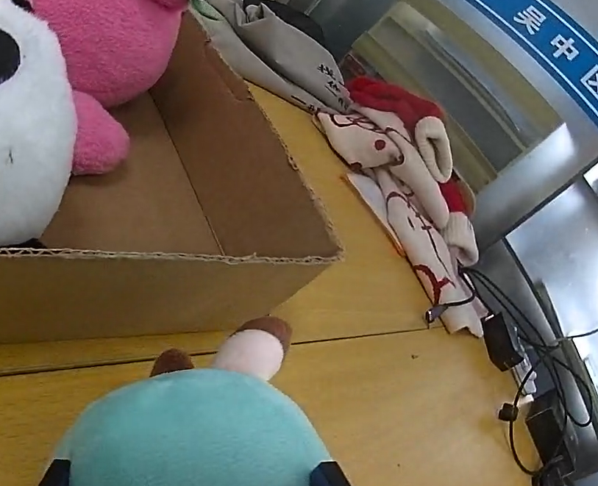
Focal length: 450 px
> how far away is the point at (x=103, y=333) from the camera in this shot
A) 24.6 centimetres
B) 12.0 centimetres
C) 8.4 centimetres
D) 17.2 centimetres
D
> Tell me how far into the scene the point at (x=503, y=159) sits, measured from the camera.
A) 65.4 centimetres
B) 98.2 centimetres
A
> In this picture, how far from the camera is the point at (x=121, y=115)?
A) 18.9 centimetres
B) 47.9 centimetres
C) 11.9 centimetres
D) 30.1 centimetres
D
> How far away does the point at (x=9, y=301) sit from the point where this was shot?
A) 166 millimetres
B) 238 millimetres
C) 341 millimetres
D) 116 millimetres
D
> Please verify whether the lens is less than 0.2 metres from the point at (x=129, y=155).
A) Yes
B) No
B
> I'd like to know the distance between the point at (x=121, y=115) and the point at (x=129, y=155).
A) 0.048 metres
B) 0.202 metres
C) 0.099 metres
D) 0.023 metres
A
